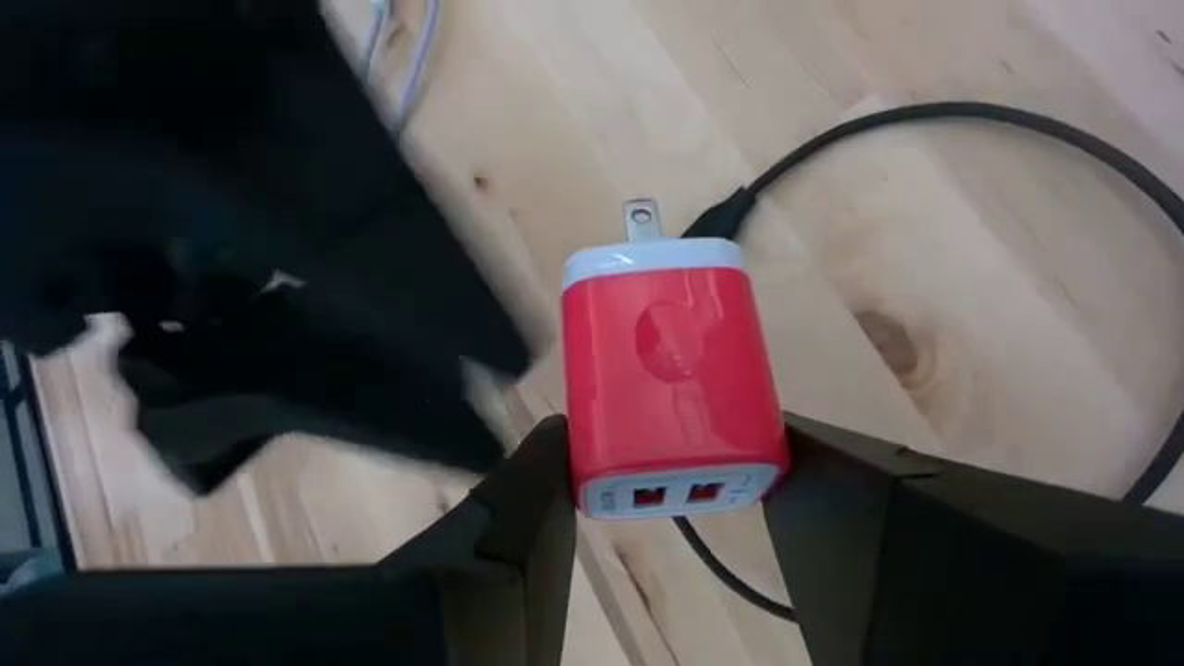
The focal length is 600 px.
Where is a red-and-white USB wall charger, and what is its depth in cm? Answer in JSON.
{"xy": [679, 450], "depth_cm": 8.2}
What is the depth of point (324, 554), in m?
0.294
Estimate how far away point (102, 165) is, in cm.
7.8
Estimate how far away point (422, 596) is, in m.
0.035
